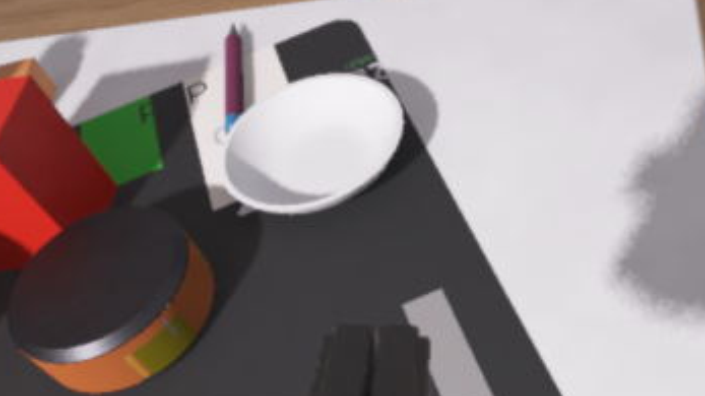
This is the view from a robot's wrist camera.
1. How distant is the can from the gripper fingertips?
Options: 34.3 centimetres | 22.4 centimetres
22.4 centimetres
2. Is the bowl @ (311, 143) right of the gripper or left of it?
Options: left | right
left
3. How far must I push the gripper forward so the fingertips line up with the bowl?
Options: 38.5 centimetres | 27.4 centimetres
27.4 centimetres
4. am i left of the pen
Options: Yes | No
No
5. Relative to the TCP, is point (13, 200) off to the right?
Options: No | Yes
No
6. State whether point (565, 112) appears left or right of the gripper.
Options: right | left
right
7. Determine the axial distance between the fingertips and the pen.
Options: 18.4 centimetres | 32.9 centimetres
32.9 centimetres
